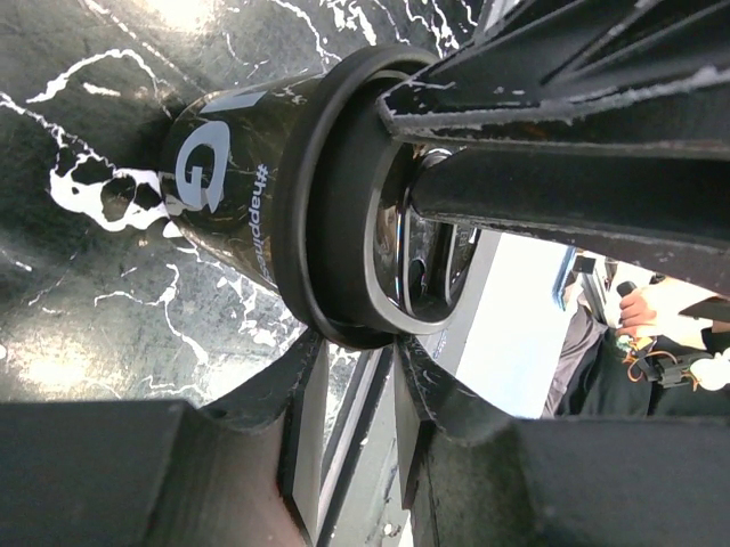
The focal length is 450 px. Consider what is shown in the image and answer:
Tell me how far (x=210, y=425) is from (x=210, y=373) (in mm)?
181

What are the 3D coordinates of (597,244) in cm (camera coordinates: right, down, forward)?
(5.0, -0.7, 9.6)

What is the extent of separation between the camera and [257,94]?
13.7 cm

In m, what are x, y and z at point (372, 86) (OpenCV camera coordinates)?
(0.001, -0.048, 0.111)

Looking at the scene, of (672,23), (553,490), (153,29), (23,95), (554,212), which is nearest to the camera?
(553,490)

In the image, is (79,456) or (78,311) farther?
(78,311)

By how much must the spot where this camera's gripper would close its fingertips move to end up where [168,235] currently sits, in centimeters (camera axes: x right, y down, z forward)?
(-7.7, -3.6, 2.7)

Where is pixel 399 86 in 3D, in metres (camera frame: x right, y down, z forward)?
(0.007, -0.043, 0.099)

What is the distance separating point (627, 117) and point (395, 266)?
64 mm

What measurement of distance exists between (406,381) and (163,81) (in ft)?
0.467

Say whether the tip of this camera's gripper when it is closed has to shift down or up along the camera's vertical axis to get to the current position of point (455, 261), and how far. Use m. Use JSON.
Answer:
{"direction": "up", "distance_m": 0.024}

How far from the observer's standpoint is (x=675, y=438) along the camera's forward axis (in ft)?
0.109

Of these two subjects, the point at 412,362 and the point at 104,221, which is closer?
the point at 412,362

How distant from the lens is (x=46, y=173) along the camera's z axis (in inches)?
5.47

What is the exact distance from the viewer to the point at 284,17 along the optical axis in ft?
0.644

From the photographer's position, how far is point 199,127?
0.148 metres

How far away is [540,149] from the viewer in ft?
0.271

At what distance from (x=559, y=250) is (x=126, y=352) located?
2.000 ft

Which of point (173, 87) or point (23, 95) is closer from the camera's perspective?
point (23, 95)

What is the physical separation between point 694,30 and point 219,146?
0.384 feet

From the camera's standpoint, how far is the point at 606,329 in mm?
1060

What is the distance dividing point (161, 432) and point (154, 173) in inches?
6.15

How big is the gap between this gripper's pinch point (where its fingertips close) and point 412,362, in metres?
0.046

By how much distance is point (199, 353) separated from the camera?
199 millimetres

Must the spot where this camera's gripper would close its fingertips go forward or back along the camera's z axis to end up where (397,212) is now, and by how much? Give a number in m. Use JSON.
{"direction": "back", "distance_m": 0.034}

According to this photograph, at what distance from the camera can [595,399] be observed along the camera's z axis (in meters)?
0.995

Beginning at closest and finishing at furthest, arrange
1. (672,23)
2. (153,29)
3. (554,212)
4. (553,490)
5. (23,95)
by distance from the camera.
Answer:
(553,490)
(672,23)
(554,212)
(23,95)
(153,29)
